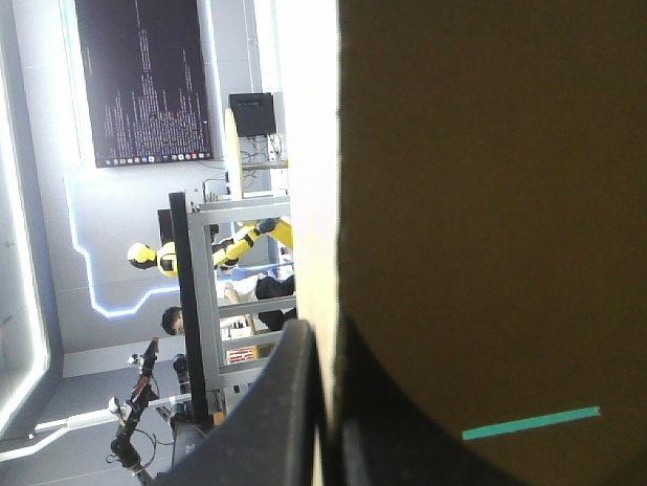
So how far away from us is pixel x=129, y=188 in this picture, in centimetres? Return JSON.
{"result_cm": 546.9}
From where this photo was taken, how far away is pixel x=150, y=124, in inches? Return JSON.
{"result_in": 211.6}
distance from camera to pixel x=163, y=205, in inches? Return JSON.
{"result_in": 219.7}
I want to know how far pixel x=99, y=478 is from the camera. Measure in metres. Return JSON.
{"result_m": 4.000}
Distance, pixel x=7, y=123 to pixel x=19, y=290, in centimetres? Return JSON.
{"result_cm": 157.9}
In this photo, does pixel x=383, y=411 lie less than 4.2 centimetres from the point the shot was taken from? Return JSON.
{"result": false}
